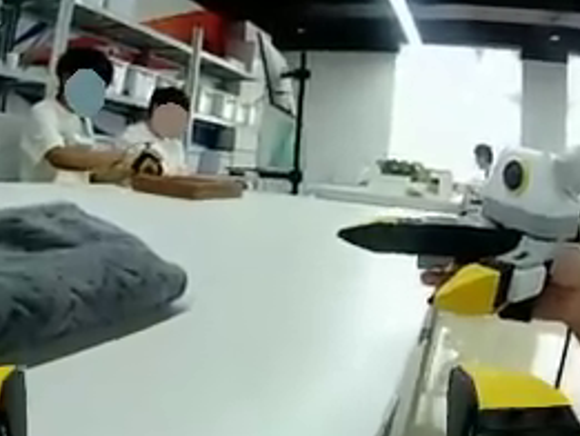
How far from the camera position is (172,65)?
3.97 m

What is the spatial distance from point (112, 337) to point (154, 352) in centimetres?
3.8

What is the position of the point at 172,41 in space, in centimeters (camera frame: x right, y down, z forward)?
(-92.4, -140.4, 348.3)

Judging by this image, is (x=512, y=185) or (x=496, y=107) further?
(x=496, y=107)

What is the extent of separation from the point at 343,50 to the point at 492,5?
187.5cm

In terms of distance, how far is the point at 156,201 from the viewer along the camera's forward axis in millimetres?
1241

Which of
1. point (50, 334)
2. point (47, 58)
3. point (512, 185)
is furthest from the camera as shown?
point (47, 58)

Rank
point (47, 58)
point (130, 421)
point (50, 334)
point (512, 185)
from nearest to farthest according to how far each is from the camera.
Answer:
point (130, 421), point (50, 334), point (512, 185), point (47, 58)

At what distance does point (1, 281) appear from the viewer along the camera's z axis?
249mm

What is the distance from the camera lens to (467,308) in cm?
26.4

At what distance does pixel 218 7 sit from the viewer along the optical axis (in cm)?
468.3

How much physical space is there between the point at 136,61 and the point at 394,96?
2.97m

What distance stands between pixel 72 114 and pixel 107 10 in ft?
4.55

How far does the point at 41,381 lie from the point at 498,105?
5.61 metres

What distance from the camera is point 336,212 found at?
1.51m

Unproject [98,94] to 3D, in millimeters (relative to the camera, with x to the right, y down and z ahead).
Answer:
(-786, -504, 1785)

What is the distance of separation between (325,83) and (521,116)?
2408 mm

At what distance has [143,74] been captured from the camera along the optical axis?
327.2cm

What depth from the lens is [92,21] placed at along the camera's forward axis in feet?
9.01

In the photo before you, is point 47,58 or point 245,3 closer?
point 47,58

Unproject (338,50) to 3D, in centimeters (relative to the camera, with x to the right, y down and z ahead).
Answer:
(61.7, -198.7, 537.9)

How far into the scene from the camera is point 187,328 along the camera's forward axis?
0.37 metres
